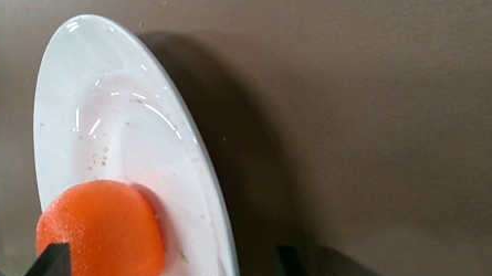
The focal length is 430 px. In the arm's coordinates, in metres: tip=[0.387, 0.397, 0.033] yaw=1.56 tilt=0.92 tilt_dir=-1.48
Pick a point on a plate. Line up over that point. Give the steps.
Plate: pixel (113, 118)
Where the gripper would land: (250, 230)
Offset right in the picture ≈ -0.109 m
Offset up in the picture ≈ 0.033 m
Picture right, in the arm's axes = (cos(yaw), sin(yaw)) = (cos(1.56), sin(1.56)) = (0.011, 1.000)
Picture up, in the arm's axes = (-sin(yaw), cos(yaw)) = (-1.000, 0.011)
Move = offset right × picture right + offset up × picture up = -0.109 × (0.011, 1.000) + 0.033 × (-1.000, 0.011) = (-0.034, -0.109) m
New position = tip + move = (0.387, 0.397) + (-0.034, -0.109) = (0.353, 0.288) m
Length of the move = √((-0.034)² + (-0.109)²) = 0.114 m
Lined up before the move (within 0.02 m)? 0.114 ≥ 0.02, so no
